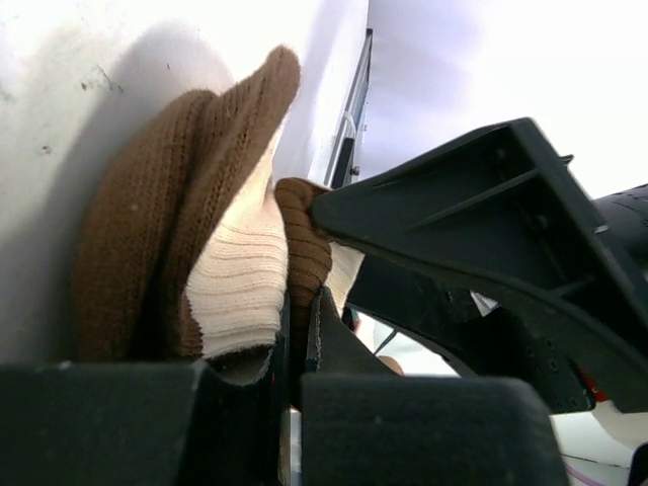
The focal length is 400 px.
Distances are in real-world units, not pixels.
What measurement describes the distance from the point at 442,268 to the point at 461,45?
18.47 inches

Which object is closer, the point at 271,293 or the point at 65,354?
the point at 65,354

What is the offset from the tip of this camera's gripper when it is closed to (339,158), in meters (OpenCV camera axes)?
(0.022, -0.101, 0.231)

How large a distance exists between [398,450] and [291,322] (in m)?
0.079

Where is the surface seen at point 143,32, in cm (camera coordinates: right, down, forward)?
(-3.2, -3.8, 6.9)

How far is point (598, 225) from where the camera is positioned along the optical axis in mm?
122

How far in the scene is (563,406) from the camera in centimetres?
16.1

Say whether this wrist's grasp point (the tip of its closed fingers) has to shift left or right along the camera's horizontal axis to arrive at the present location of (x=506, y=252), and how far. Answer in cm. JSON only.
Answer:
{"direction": "right", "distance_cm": 6.9}

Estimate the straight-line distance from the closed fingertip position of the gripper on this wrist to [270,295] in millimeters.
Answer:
58

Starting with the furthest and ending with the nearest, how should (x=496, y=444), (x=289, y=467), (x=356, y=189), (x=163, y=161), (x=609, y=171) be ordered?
(x=609, y=171), (x=356, y=189), (x=289, y=467), (x=163, y=161), (x=496, y=444)

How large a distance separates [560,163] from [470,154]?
0.030m

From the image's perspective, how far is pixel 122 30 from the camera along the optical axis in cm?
6.4

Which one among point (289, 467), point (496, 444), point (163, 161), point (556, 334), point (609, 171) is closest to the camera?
point (496, 444)

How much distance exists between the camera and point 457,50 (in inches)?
19.83

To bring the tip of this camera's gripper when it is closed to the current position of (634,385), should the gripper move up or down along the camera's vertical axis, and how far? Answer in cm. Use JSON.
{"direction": "down", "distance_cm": 2.1}

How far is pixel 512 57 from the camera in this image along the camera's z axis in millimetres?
494

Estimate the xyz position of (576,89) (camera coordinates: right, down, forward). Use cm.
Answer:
(33.0, -20.3, 50.9)

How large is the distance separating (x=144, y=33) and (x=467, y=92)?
0.558 m

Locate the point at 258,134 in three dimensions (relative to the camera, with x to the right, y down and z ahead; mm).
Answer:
(-10, -18, 64)

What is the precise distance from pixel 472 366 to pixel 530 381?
0.083ft

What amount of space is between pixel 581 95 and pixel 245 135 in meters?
0.599

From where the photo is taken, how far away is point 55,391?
0.033 metres

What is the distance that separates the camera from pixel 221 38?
100 mm

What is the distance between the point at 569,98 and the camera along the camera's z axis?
52.1cm

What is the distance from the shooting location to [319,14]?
204 millimetres

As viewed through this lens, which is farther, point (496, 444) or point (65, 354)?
point (65, 354)

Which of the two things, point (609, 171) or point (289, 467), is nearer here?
point (289, 467)
